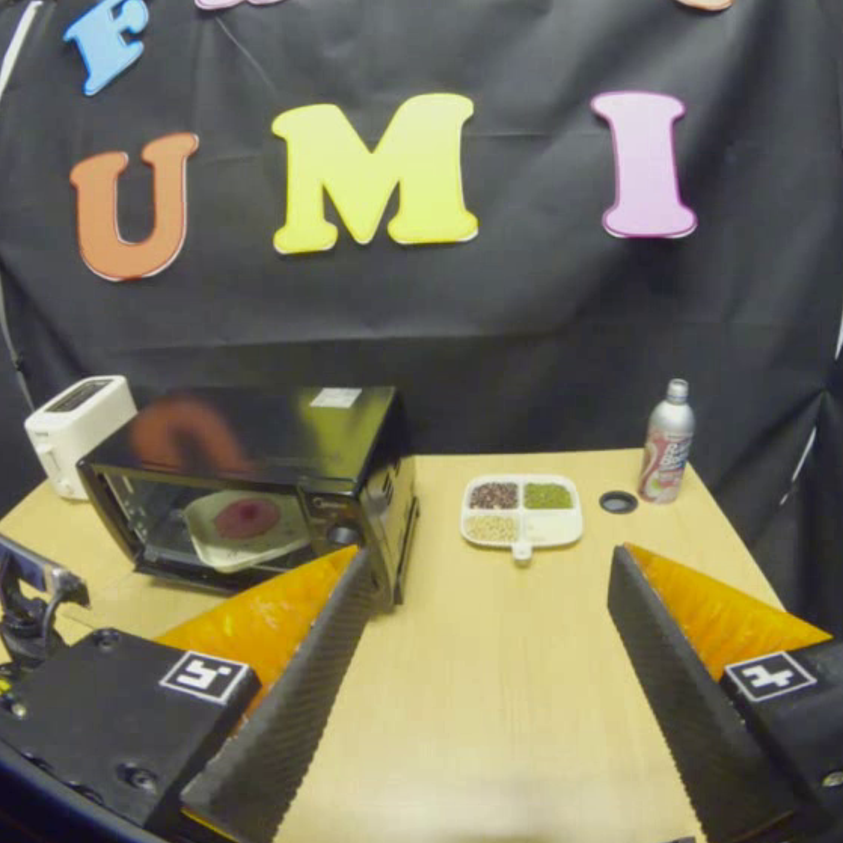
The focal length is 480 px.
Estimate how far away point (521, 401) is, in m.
0.808
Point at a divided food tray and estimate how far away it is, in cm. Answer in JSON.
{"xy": [543, 527], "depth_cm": 57.0}
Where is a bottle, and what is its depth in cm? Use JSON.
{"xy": [670, 424], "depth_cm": 58.5}
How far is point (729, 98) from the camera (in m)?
0.631
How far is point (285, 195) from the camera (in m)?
0.693
